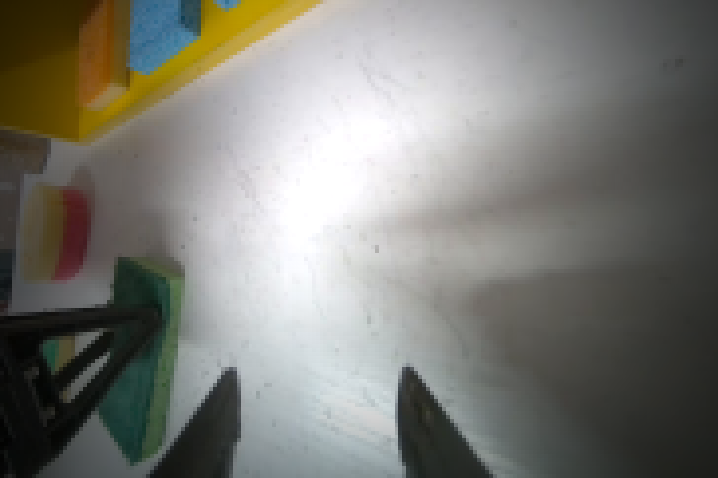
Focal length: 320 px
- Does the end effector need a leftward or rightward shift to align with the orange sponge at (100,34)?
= left
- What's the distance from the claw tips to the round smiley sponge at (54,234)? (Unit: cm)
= 36
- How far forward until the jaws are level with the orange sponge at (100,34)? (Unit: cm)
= 25
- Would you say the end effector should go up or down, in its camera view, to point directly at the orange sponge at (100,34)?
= up
